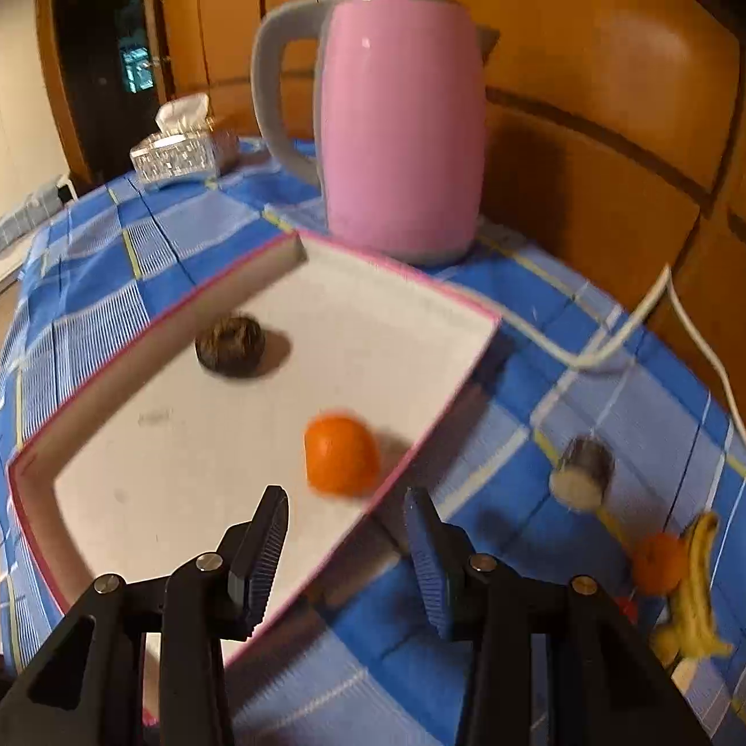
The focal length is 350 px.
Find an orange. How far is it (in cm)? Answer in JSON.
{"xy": [342, 462], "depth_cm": 15.9}
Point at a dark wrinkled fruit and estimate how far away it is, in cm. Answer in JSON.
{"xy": [230, 344], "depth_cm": 21.2}
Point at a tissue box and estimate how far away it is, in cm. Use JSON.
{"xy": [175, 146], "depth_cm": 41.8}
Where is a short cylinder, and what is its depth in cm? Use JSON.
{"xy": [582, 470], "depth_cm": 15.3}
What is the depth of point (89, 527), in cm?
16.3
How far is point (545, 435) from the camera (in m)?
0.196
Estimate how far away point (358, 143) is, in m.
0.212
